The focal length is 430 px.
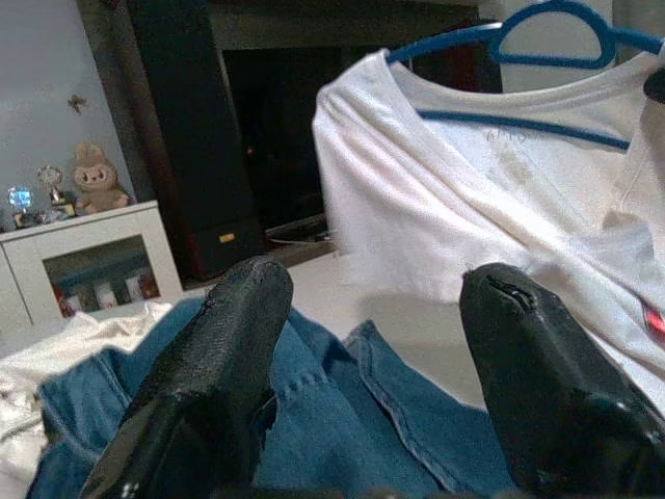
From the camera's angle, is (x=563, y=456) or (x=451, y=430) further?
(x=451, y=430)

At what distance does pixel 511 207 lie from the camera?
0.861ft

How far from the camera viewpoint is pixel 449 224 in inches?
10.45

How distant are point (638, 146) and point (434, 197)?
14.6cm

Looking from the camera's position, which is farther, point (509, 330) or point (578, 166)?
point (578, 166)

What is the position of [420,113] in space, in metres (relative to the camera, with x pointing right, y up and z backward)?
(0.065, 0.107, -0.333)

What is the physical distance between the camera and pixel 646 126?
280 mm

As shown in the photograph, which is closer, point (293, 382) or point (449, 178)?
point (293, 382)

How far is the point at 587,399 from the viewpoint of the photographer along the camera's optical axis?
0.197 ft

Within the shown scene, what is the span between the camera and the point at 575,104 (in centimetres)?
32.0

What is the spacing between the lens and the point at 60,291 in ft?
3.762

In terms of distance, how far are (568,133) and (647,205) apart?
86 mm

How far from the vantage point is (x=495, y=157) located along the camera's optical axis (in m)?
0.351

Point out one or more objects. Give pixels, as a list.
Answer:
- small plush toy (97, 177)

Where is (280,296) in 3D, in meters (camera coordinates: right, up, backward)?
(-0.013, -0.010, -0.094)

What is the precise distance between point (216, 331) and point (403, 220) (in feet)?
0.700

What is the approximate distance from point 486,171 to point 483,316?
260 millimetres

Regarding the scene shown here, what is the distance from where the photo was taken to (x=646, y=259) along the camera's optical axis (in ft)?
0.859
